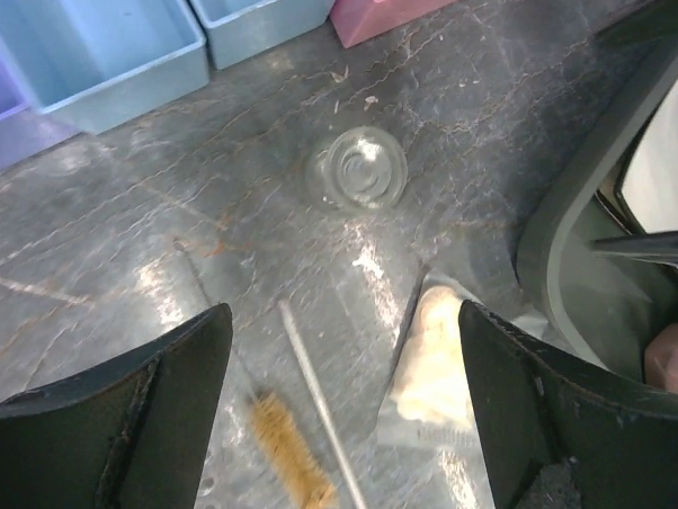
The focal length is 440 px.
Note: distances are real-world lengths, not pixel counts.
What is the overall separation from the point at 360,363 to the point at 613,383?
0.761 ft

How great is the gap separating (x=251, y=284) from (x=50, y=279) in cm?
11.4

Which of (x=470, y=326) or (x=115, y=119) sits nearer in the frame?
(x=470, y=326)

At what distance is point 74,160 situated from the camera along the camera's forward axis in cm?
25.0

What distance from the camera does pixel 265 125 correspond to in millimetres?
270

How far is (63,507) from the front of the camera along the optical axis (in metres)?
0.067

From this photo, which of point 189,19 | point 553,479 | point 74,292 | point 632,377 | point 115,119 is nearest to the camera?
point 553,479

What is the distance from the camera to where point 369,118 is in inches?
11.15

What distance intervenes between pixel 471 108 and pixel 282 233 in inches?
6.02

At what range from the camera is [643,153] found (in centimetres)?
28.5

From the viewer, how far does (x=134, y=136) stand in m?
0.255

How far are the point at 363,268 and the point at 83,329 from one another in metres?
0.174

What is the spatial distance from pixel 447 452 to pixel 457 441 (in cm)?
2.7

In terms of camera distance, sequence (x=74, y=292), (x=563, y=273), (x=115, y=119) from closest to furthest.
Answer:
(x=115, y=119)
(x=74, y=292)
(x=563, y=273)

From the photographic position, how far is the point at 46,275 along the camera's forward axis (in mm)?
254

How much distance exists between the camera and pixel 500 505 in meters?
0.108

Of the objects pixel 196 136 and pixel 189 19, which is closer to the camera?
pixel 189 19

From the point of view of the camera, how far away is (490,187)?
30.7 centimetres

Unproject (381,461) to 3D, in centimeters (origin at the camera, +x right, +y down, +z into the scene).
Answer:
(3.1, 14.9, 31.5)

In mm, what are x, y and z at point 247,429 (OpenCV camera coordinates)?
(-61, 116, 291)

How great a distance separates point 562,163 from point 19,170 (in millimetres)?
347

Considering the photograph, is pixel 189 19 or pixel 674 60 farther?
pixel 674 60

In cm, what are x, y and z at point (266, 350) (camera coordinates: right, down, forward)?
(-4.7, 6.2, 28.7)
